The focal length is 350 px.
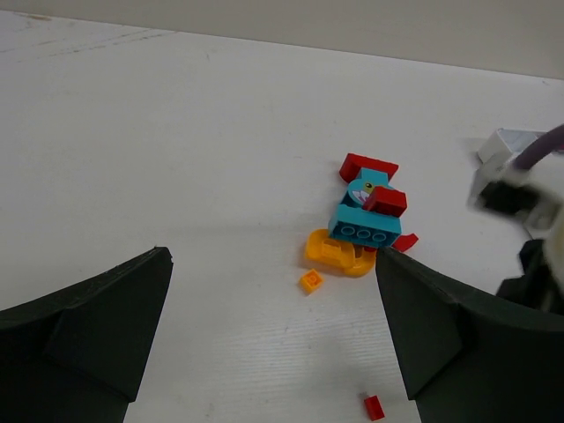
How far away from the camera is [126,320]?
11.0cm

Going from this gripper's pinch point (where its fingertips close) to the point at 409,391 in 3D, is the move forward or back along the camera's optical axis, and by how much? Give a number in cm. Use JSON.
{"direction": "back", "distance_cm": 3.6}

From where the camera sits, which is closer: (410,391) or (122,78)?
(410,391)

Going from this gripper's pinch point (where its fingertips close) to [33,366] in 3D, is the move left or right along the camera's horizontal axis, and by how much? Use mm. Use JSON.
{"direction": "left", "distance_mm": 46}

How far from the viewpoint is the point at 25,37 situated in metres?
0.450

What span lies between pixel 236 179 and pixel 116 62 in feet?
0.822

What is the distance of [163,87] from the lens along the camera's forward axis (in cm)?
44.8

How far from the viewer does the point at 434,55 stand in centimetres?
63.4

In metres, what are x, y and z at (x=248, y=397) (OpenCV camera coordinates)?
(-0.027, 0.136, 0.258)

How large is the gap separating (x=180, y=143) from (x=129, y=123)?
0.063 metres

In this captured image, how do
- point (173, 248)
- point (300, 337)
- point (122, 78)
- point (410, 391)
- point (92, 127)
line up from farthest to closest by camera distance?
1. point (122, 78)
2. point (92, 127)
3. point (173, 248)
4. point (300, 337)
5. point (410, 391)

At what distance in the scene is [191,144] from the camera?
39.9 cm

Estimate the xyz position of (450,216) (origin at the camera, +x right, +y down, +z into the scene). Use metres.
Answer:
(0.203, 0.000, 0.418)

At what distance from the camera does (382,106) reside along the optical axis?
0.528 metres

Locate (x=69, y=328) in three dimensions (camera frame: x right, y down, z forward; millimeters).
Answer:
(-52, 27, 82)

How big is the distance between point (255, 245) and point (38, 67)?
1.173ft

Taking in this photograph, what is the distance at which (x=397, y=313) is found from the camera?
4.84 inches

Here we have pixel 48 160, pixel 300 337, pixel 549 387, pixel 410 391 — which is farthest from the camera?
pixel 48 160

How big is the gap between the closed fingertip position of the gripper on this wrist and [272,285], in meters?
0.173

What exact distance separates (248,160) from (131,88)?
0.184 meters

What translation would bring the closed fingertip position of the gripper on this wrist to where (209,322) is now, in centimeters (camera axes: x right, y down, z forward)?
(-5.6, 7.1, 13.5)

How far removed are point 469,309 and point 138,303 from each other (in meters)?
0.102

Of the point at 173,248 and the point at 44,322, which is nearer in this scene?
the point at 44,322

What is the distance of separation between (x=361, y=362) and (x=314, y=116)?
322 mm

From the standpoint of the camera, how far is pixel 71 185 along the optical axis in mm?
334

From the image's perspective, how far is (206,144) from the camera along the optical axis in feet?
1.323
